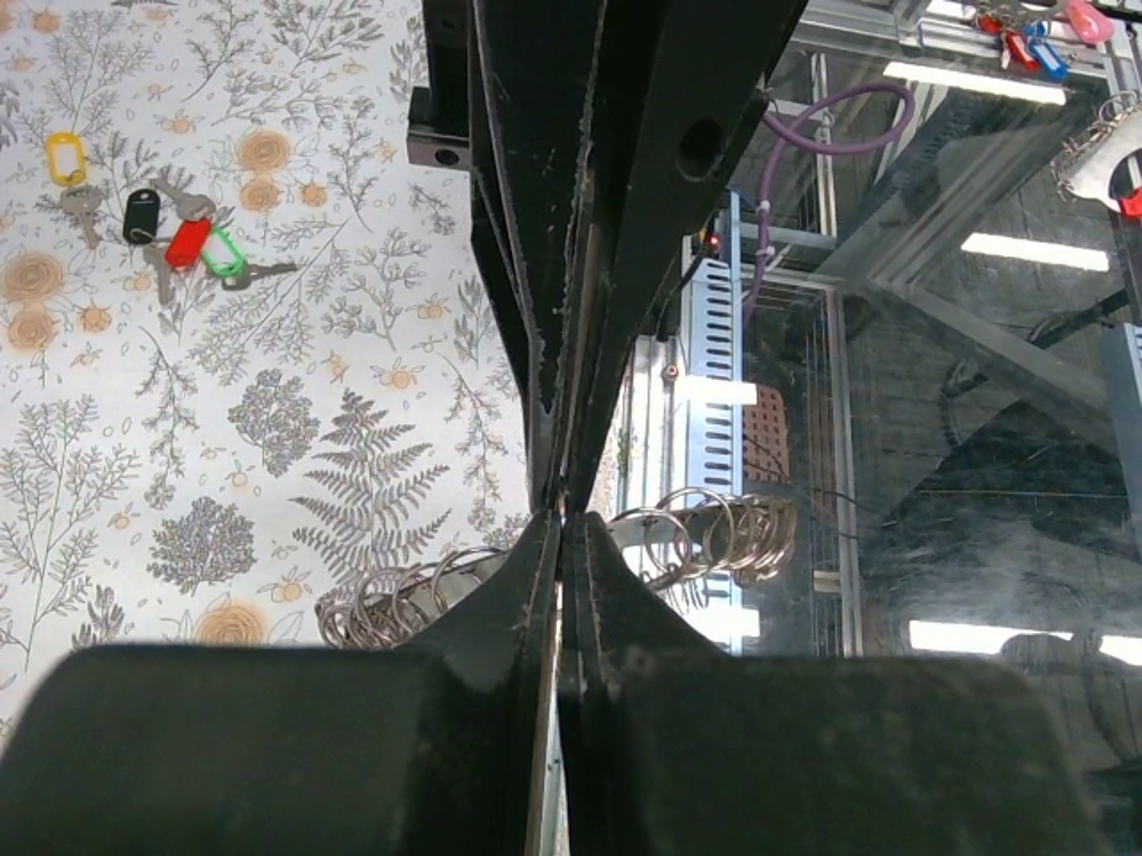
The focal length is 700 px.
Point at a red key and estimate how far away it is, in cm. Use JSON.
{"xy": [188, 241], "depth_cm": 48.8}
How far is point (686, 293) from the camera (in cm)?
53.3
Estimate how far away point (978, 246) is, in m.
0.591
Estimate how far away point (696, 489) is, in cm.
48.1
